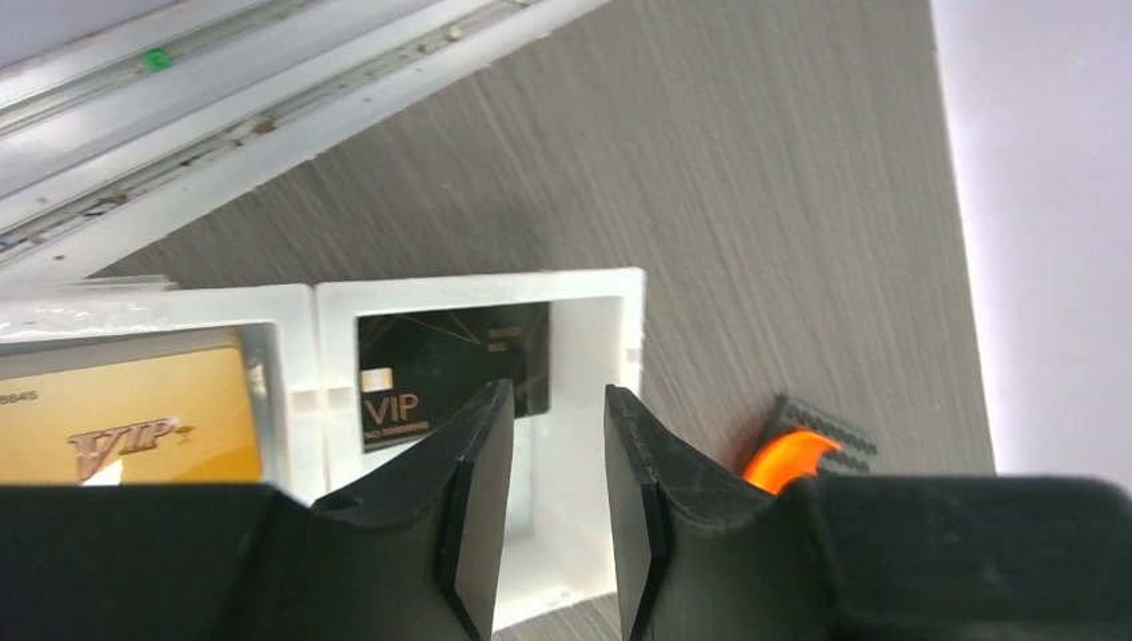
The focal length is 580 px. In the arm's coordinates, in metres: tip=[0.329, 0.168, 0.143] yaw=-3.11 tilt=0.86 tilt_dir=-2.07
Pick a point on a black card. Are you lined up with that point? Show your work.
Black card: pixel (434, 354)
Spot straight below the gripper: (436, 334)
Offset right in the picture ≈ -0.001 m
Offset up in the picture ≈ -0.008 m
Picture right, in the arm's axes = (cos(yaw), sin(yaw)) = (cos(-3.11), sin(-3.11)) = (-1.000, -0.032)
Picture up, in the arm's axes = (-sin(yaw), cos(yaw)) = (0.032, -1.000)
Move = offset right · picture right + offset up · picture up = -0.001 · (-1.000, -0.032) + (-0.008) · (0.032, -1.000) = (0.001, 0.008) m
Target = tip + move = (0.329, 0.168) + (0.001, 0.008) = (0.330, 0.176) m
Distance to move = √(0.001² + 0.008²) = 0.008 m
Lined up (within 0.02 m)? 0.008 < 0.02, so yes
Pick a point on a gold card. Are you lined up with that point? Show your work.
Gold card: pixel (143, 419)
Spot straight below the gripper: (436, 334)
Offset right in the picture ≈ -0.100 m
Offset up in the picture ≈ -0.020 m
Picture right, in the arm's axes = (cos(yaw), sin(yaw)) = (cos(-3.11), sin(-3.11)) = (-1.000, -0.032)
Picture up, in the arm's axes = (-sin(yaw), cos(yaw)) = (0.032, -1.000)
Move = offset right · picture right + offset up · picture up = -0.100 · (-1.000, -0.032) + (-0.020) · (0.032, -1.000) = (0.099, 0.023) m
Target = tip + move = (0.329, 0.168) + (0.099, 0.023) = (0.428, 0.191) m
Distance to move = √(0.099² + 0.023²) = 0.102 m
Lined up (within 0.02 m)? 0.102 ≥ 0.02, so no
